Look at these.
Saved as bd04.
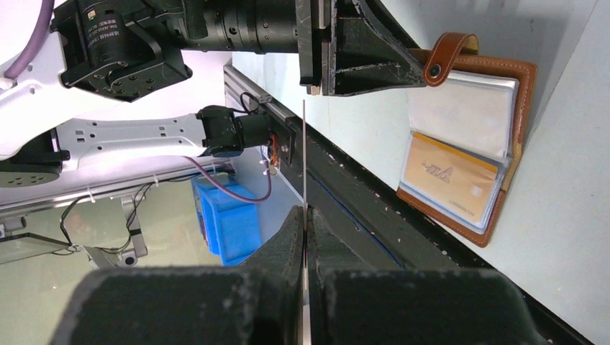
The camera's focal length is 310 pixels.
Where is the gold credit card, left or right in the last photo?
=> right
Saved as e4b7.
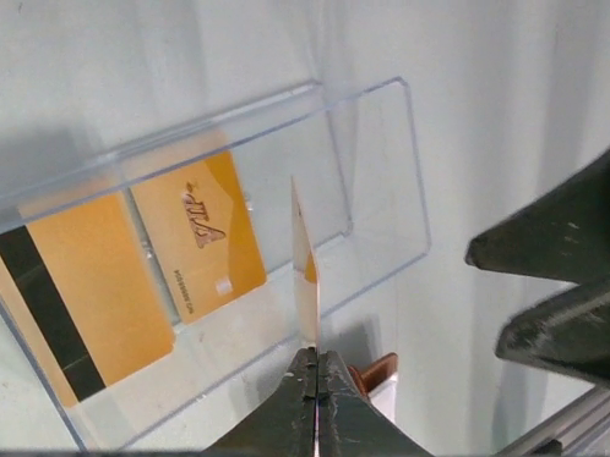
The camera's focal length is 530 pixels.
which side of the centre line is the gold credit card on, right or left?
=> left
